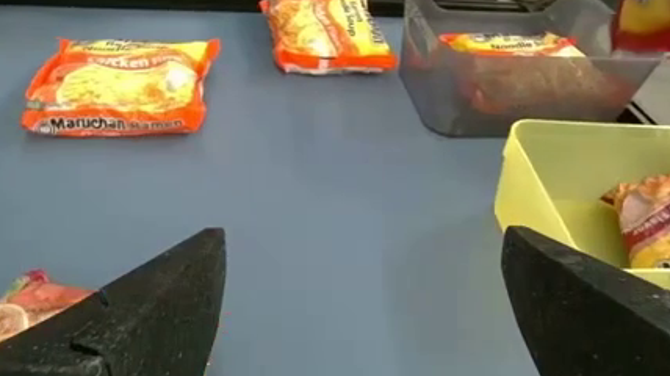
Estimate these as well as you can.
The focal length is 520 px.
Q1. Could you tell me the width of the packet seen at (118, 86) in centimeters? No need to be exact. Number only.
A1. 13

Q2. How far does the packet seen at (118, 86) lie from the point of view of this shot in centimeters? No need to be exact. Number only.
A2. 38

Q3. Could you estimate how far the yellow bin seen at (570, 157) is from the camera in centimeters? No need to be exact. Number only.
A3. 35

